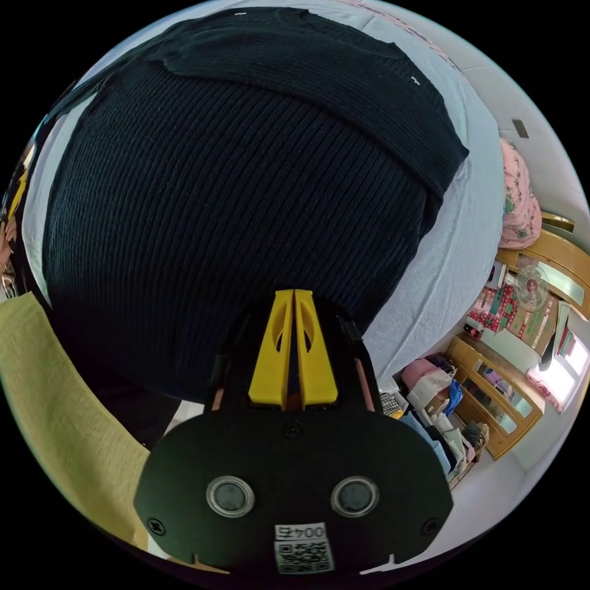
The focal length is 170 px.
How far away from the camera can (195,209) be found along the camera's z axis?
0.14 meters

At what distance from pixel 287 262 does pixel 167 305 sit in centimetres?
14.6

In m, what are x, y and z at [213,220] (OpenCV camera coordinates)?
(-0.080, -0.075, 0.145)

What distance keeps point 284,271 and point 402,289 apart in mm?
195

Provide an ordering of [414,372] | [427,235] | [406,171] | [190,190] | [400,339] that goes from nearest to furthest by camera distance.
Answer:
[190,190] → [406,171] → [427,235] → [400,339] → [414,372]

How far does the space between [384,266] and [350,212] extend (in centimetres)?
8.4

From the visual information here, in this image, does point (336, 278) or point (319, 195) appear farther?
point (336, 278)

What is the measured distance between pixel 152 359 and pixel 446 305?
560 mm

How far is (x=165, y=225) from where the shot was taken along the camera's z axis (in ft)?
0.44

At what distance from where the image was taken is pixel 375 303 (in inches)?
8.79

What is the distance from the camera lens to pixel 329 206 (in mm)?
164

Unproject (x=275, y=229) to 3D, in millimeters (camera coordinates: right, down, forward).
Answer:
(-20, -69, 161)

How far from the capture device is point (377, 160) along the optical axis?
150 millimetres

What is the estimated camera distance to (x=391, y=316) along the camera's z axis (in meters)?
0.26

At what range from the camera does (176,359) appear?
19.2 cm

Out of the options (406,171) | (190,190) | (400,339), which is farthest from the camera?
(400,339)

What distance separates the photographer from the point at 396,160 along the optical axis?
0.499 ft

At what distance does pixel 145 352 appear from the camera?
178 millimetres

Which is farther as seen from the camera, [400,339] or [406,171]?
[400,339]

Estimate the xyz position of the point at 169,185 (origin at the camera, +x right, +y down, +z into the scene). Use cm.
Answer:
(-12.5, -11.2, 12.0)

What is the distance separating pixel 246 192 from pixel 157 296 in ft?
0.49

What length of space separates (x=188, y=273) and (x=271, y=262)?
0.09 meters
